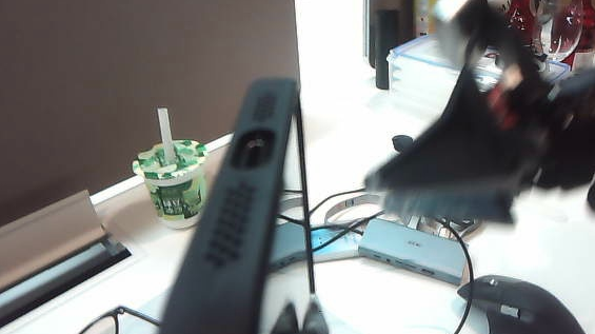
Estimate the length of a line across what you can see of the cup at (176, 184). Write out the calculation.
True span ≈ 7.4 cm
Opposite edges: (145, 184), (205, 184)
Apparent span = 205 - 145 = 60 px
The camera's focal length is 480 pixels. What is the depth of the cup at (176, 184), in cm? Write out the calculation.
Depth = focal length * true span / apparent span = 480 * 7.4 / 60 = 59.2 cm
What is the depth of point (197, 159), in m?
0.612
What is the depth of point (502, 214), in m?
0.292
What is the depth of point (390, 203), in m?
0.298
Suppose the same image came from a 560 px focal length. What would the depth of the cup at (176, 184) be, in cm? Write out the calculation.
Depth = focal length * true span / apparent span = 560 * 7.4 / 60 = 69.1 cm
